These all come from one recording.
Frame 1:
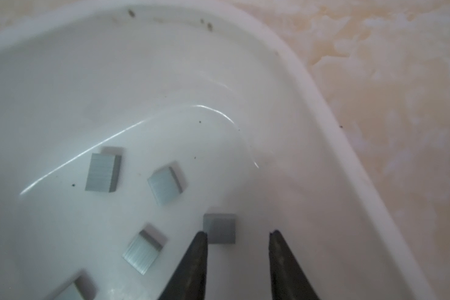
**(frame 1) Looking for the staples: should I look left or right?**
left

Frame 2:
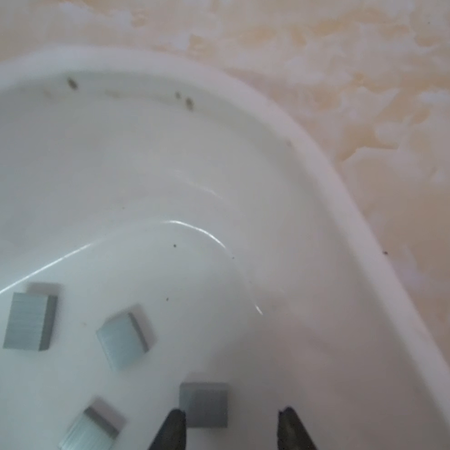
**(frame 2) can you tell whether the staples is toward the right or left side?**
left

